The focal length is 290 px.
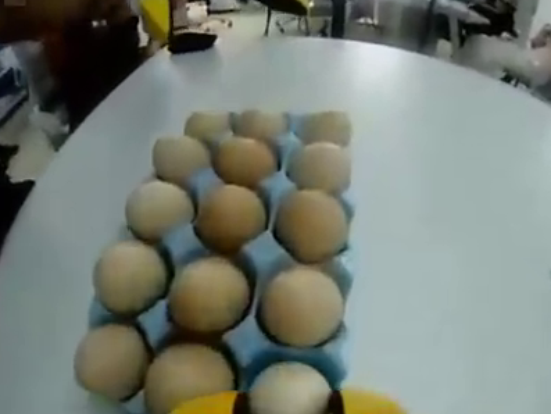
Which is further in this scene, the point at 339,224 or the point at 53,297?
the point at 53,297

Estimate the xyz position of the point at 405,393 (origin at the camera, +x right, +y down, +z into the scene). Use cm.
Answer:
(7.5, 10.4, 12.8)

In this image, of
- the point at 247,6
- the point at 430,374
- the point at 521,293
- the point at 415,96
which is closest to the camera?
the point at 430,374

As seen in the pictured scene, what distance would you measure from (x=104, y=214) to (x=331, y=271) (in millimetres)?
197

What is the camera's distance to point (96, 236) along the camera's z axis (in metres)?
0.21

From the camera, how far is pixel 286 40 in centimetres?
48.8

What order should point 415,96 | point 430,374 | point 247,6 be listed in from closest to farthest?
point 430,374 → point 415,96 → point 247,6

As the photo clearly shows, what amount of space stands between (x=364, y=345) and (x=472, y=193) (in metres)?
0.18

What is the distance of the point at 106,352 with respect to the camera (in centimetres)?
10.9

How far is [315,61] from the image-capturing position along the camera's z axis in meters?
0.41

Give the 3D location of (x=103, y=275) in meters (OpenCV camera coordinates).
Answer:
(-0.091, 0.032, 0.131)

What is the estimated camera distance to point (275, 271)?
147mm

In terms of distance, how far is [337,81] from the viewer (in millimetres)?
359

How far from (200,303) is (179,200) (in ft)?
0.24

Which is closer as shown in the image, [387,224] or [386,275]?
[386,275]

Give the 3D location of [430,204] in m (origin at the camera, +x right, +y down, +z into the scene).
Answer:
(0.127, -0.006, 0.217)

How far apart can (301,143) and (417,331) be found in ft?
0.50

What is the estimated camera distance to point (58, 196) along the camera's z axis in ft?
0.83

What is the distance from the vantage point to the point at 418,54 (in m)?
0.47

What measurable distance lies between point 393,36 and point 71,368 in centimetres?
269.0

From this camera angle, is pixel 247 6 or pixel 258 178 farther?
pixel 247 6

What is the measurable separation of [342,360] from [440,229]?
5.47 inches

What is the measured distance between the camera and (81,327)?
15.8 centimetres
